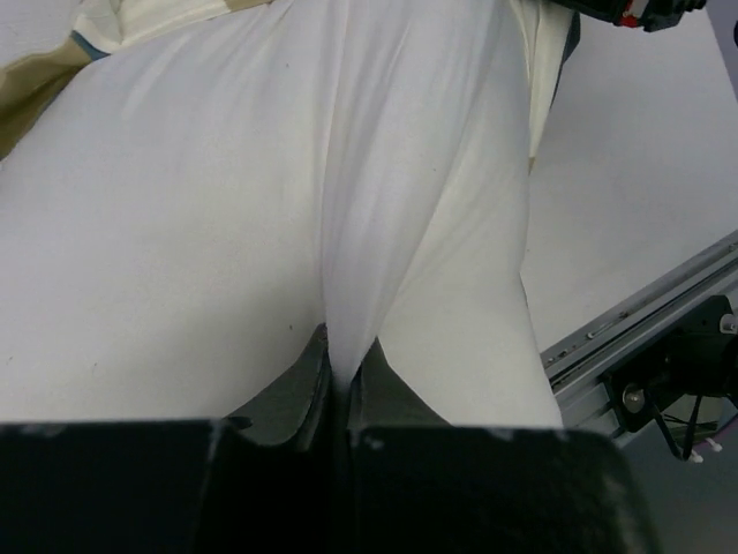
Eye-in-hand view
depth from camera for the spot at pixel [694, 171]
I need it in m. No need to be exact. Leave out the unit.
0.51

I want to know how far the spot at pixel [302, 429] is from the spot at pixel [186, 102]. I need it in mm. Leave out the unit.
252

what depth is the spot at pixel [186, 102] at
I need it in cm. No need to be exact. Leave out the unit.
26

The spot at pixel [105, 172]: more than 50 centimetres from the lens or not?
no

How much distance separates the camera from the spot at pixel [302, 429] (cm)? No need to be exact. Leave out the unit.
7

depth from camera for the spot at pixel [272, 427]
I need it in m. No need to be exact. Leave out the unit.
0.07

